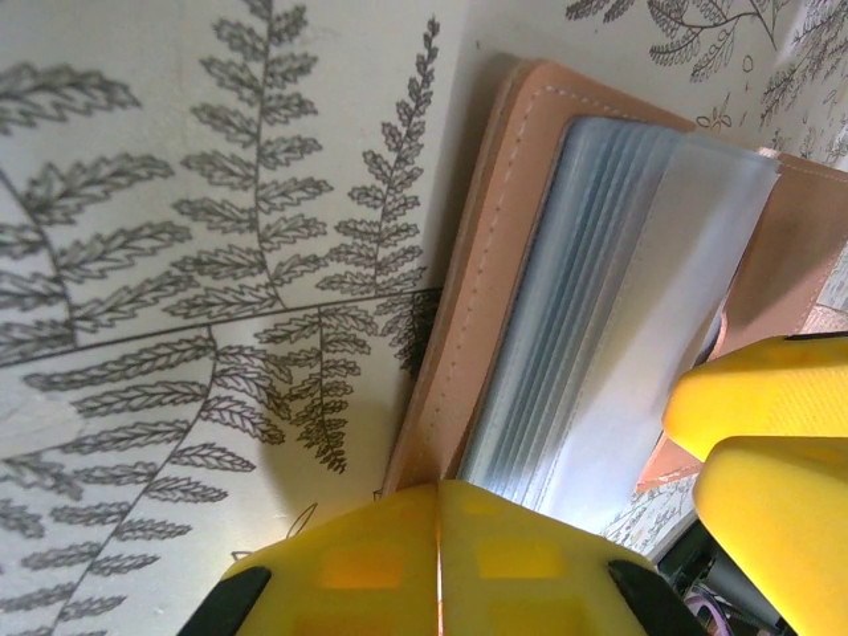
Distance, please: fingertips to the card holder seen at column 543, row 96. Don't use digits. Three inches
